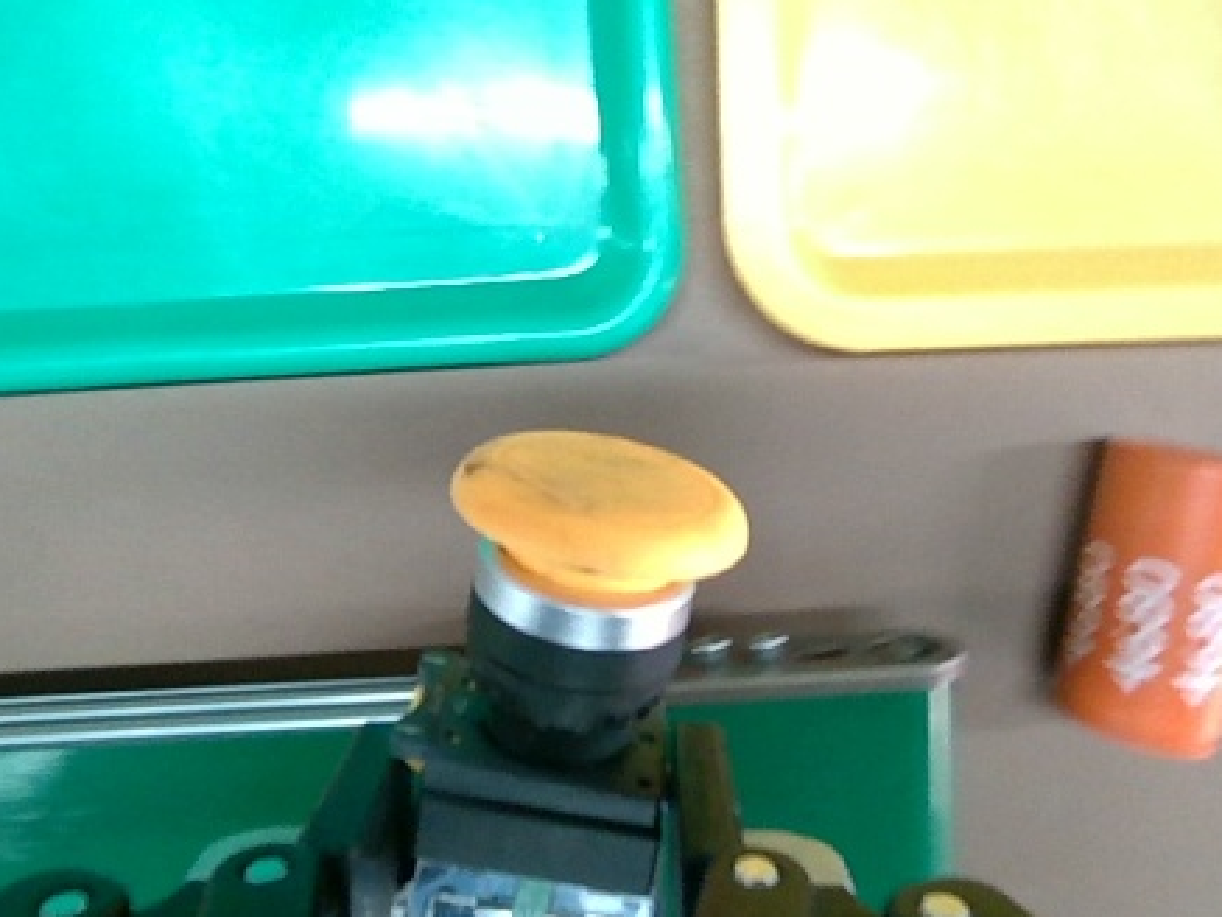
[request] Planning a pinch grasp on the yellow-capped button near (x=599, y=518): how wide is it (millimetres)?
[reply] 39 millimetres.
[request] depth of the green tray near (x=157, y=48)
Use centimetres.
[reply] 29.8 centimetres.
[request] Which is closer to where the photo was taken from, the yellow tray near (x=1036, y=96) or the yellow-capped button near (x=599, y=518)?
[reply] The yellow-capped button.
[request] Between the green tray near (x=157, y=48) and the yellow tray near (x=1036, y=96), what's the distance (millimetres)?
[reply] 246 millimetres.
